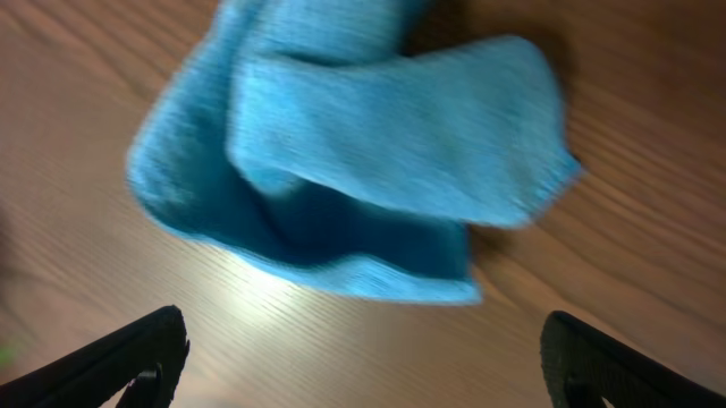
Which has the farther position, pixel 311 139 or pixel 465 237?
pixel 465 237

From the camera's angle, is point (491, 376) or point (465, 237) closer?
point (465, 237)

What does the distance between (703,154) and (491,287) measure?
12.5 centimetres

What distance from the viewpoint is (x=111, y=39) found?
0.237 metres

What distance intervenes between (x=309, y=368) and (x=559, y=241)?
19.0 centimetres

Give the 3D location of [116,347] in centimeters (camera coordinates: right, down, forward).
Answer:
(-4.7, 2.8, 7.0)

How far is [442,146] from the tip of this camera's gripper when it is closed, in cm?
10.4

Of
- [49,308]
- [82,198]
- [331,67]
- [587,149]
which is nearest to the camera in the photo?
[331,67]

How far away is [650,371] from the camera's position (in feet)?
0.208

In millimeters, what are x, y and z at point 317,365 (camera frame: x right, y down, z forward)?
(-31, 118, 266)

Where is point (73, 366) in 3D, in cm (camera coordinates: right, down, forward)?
(-4.9, 2.8, 6.2)

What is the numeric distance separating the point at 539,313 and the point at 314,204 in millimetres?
149

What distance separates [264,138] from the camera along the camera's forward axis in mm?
180

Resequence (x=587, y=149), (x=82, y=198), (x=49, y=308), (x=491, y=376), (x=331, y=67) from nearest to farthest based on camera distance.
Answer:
(x=331, y=67) → (x=587, y=149) → (x=491, y=376) → (x=82, y=198) → (x=49, y=308)

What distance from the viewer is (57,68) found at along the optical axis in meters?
0.252

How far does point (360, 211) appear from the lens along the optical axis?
216mm

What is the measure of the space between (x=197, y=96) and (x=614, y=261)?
0.798ft

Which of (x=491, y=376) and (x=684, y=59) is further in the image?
(x=491, y=376)

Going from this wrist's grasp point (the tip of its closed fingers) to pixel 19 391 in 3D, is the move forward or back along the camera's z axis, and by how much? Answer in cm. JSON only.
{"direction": "back", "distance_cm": 4.0}

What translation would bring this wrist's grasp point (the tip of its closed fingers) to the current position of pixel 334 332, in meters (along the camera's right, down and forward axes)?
(-0.018, 0.056, 0.160)

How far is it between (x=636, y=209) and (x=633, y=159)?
2.7cm

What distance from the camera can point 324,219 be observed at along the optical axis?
216 millimetres

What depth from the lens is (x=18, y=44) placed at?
254 millimetres

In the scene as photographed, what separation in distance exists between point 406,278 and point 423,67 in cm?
10.5

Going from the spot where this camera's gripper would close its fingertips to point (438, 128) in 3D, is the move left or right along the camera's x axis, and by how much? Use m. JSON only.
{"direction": "right", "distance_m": 0.036}

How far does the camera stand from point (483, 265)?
21.9 centimetres

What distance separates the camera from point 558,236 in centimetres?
20.5
